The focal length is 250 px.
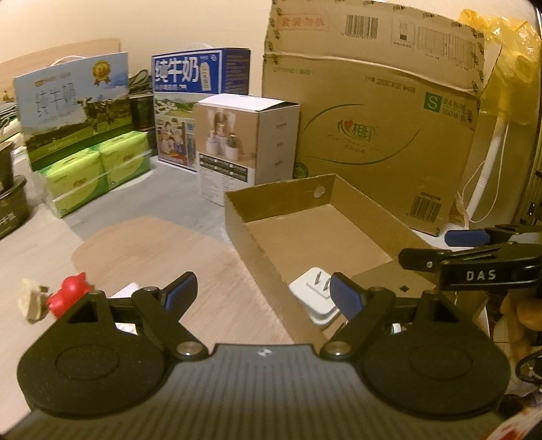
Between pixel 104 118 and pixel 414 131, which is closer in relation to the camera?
pixel 414 131

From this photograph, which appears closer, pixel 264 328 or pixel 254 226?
pixel 264 328

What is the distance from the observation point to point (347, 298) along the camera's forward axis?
0.111m

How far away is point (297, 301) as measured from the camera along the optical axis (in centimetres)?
20.8

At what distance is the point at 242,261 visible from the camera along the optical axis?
33.7cm

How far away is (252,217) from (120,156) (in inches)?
12.55

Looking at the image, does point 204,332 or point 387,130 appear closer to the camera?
point 204,332

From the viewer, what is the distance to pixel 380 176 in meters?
0.407

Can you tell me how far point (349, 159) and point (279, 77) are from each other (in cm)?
19.6

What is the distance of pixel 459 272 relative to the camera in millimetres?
131

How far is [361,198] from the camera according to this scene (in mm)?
391

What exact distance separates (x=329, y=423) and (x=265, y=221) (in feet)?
1.233

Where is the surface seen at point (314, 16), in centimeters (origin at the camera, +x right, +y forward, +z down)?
(8.7, 33.0, -34.1)

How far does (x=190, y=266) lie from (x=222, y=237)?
7.4 centimetres

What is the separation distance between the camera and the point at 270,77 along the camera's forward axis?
0.422 metres

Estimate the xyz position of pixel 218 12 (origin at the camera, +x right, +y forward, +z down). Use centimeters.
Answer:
(-22.9, 94.6, -100.7)

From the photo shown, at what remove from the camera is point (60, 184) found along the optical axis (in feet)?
1.156

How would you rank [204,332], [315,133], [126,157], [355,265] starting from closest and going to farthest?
1. [204,332]
2. [355,265]
3. [315,133]
4. [126,157]

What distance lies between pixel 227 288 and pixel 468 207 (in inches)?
35.34

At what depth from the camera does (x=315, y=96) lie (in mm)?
398

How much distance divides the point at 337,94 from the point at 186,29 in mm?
1192

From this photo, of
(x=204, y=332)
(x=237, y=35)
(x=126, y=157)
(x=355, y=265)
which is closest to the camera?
(x=204, y=332)

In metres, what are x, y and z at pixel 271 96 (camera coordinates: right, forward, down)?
(0.014, 0.440, -0.221)
